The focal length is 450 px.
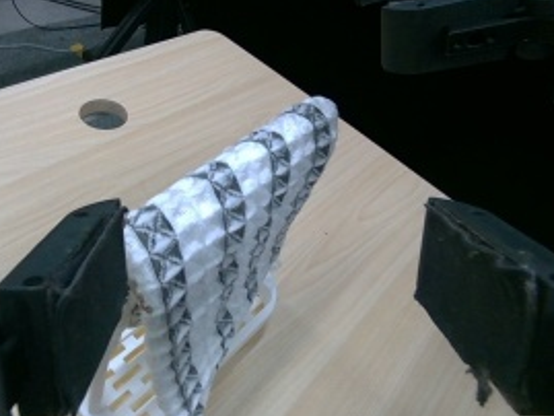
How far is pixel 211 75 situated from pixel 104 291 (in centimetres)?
50.6

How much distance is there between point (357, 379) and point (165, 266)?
258 millimetres

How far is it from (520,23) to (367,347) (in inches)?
11.26

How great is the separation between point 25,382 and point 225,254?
113 mm

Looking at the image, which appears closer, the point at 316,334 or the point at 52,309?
the point at 52,309

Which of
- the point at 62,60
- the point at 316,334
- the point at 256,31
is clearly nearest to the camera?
the point at 316,334

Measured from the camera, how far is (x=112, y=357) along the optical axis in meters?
0.292

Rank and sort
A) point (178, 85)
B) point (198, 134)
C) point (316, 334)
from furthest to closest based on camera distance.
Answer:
point (178, 85) > point (198, 134) > point (316, 334)

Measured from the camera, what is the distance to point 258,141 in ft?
0.617

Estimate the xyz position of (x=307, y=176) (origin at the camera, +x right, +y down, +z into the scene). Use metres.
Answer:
(0.015, -0.016, 0.224)

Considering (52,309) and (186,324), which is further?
(186,324)

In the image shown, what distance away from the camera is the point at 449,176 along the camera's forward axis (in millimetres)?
1134

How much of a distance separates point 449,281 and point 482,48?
102 millimetres

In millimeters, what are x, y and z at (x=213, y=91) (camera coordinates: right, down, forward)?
(-78, -141, 532)

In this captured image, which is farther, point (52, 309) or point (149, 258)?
point (149, 258)

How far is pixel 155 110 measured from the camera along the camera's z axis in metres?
0.479

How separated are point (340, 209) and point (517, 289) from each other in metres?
0.401

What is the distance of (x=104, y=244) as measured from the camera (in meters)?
0.082

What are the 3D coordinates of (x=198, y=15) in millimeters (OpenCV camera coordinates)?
(-258, -631, 1426)

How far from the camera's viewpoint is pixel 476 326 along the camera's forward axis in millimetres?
83

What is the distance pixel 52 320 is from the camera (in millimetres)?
64

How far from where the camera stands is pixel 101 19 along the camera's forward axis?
54.85 inches

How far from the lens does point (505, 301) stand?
7.5 cm
